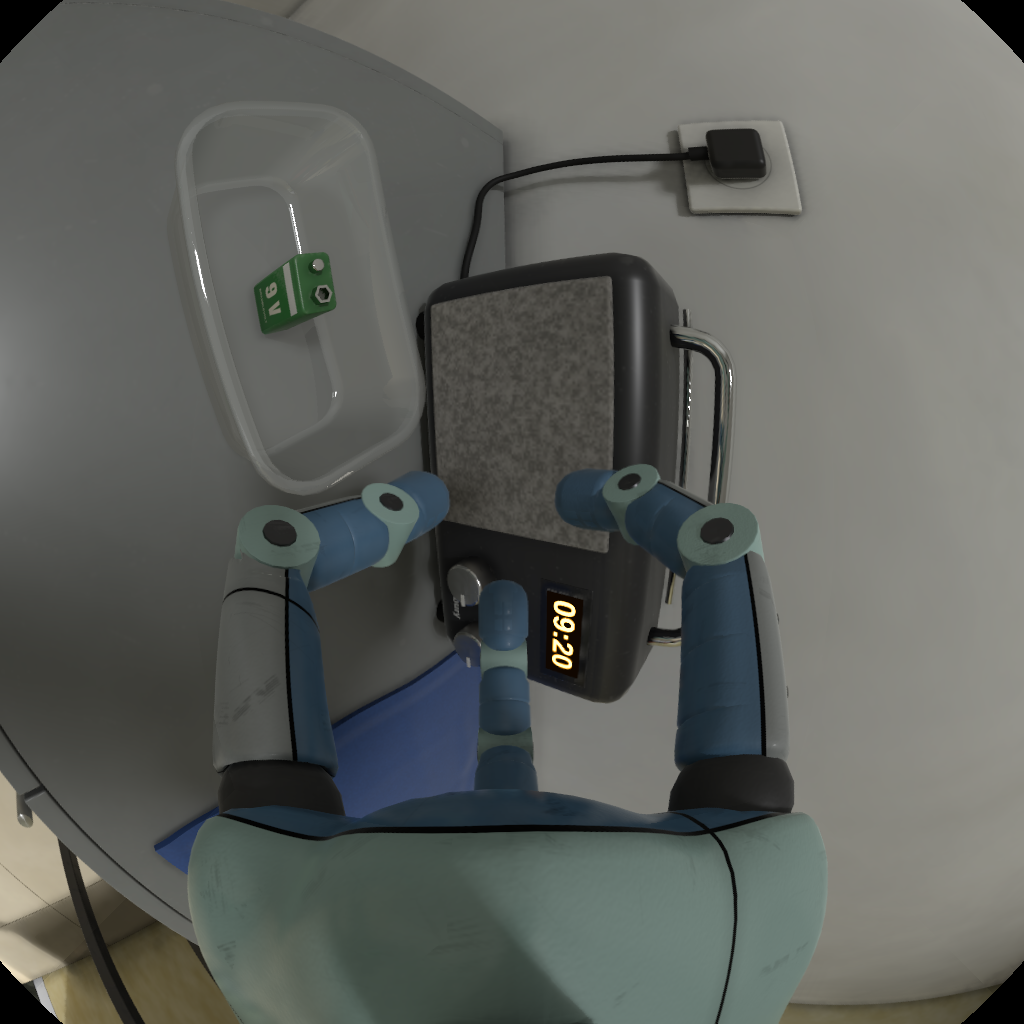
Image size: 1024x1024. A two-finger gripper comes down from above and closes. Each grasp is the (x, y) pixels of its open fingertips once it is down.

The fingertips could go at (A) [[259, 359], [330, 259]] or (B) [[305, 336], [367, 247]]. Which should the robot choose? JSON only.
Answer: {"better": "A", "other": "slips"}

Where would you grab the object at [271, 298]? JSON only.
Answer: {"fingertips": [[271, 251], [306, 342]]}

